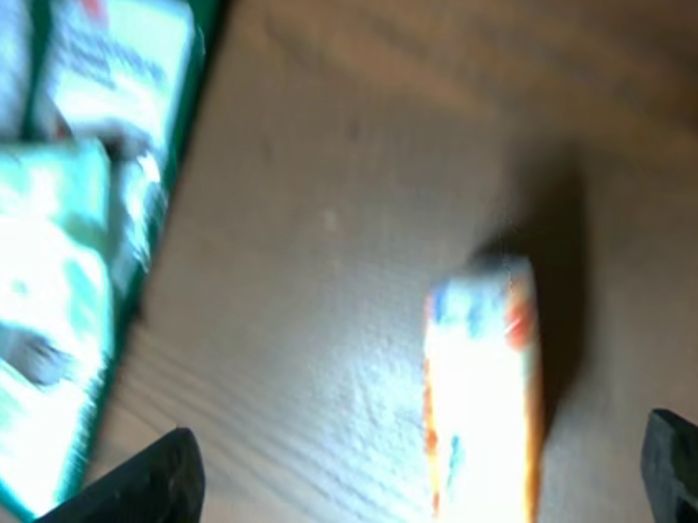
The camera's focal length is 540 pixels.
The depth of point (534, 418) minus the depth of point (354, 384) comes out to -7.3 cm.
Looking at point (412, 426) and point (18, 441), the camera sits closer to point (412, 426).
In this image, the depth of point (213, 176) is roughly 22.8 cm.
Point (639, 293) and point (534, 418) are 6.1 cm apart.
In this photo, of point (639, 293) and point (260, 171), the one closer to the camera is point (639, 293).
